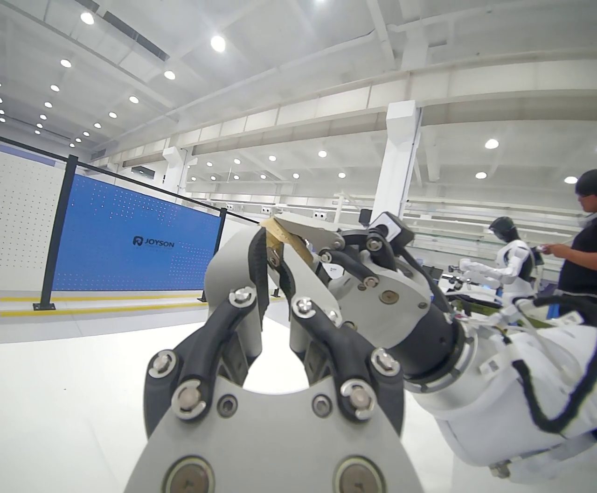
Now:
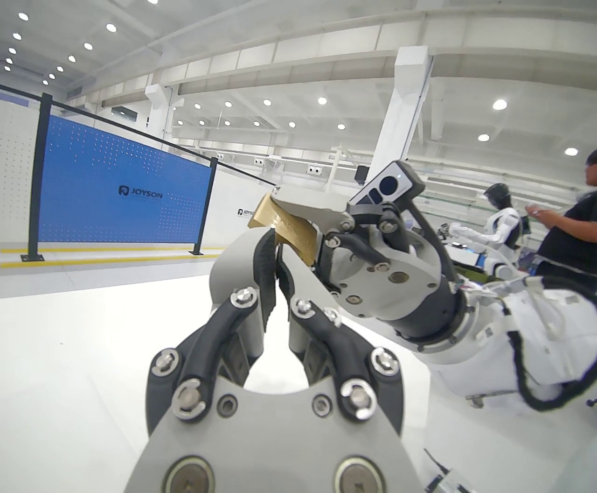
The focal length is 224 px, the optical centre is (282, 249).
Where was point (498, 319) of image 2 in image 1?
[501, 350]
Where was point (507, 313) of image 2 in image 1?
[508, 342]
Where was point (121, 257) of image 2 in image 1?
[131, 306]
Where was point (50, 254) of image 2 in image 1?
[61, 303]
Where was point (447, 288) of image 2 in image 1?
[443, 318]
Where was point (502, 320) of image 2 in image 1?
[504, 351]
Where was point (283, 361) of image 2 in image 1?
hidden
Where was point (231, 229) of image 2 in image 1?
hidden
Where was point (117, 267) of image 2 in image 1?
[125, 316]
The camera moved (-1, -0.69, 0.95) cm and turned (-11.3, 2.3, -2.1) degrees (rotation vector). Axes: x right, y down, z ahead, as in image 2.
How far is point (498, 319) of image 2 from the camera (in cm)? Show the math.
Same point in image 1: (501, 350)
Lens distortion: too large to triangulate
Estimated depth ≈ 14.4 cm
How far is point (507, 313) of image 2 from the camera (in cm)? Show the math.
Same point in image 1: (508, 342)
Lens distortion: too large to triangulate
Estimated depth ≈ 14.6 cm
